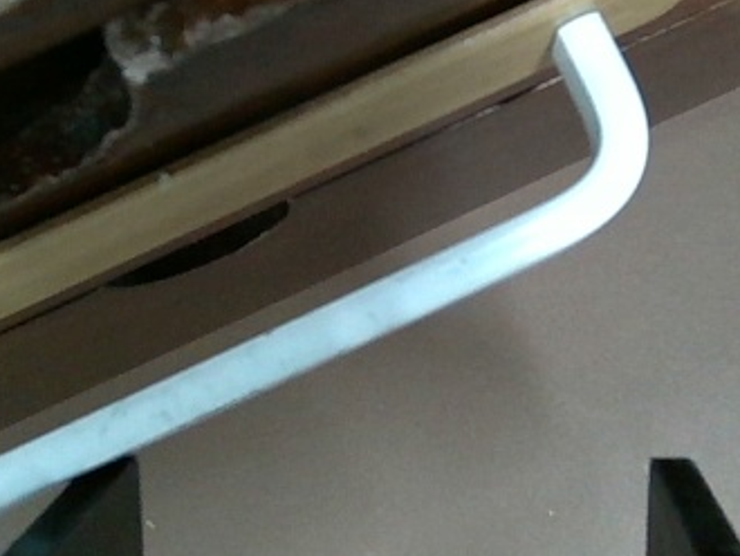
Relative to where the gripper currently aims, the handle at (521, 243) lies 0.8 inches to the right and 2.2 inches up.
